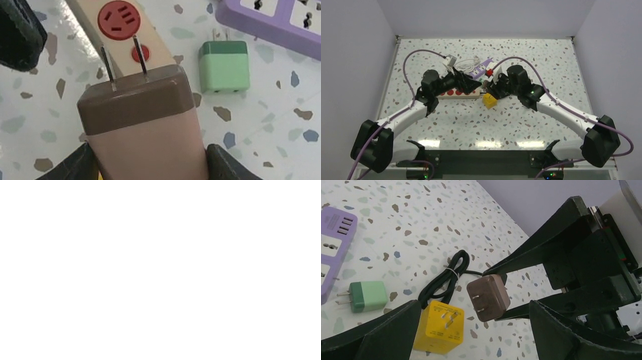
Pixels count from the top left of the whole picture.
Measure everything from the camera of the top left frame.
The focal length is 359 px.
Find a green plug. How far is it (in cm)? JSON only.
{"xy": [224, 66], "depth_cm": 31.6}
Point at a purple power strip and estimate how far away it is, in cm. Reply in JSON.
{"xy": [304, 17], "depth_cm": 33.0}
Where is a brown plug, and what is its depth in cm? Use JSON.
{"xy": [142, 129], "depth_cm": 12.5}
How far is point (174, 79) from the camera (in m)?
0.124
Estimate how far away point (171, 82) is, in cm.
12.3
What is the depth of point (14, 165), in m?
0.305
